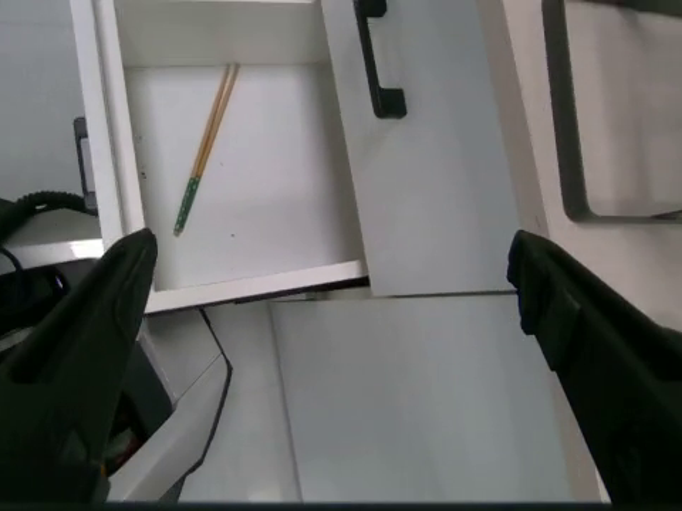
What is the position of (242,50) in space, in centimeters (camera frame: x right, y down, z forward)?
(-12.3, -25.2, 55.9)

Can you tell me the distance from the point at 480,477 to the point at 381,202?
221 millimetres

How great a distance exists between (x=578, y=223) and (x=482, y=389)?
0.420ft

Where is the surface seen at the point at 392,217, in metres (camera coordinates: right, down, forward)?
(0.041, -0.031, 0.389)

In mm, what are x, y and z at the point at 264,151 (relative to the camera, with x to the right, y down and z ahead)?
(-101, -136, 598)

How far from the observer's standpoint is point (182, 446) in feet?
2.189

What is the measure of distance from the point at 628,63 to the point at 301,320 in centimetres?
50.7

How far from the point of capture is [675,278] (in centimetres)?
25.3

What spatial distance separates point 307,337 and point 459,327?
367 millimetres

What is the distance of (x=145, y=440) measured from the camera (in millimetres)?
665

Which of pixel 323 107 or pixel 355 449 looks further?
pixel 323 107

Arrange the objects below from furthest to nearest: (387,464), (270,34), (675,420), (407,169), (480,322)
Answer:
(270,34), (387,464), (407,169), (480,322), (675,420)

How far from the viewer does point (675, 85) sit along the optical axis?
0.263 m

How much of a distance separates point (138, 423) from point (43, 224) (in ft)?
1.065

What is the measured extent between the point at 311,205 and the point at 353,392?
244 millimetres

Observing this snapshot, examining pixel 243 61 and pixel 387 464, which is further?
pixel 243 61

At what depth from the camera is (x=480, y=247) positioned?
0.961 feet

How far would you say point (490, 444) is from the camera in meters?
0.305

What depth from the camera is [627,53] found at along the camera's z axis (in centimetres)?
25.3

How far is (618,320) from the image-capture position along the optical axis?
0.305 feet

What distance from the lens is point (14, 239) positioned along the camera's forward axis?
2.021 feet

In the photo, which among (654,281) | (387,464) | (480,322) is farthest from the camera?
(387,464)

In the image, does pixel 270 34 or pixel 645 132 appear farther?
pixel 270 34
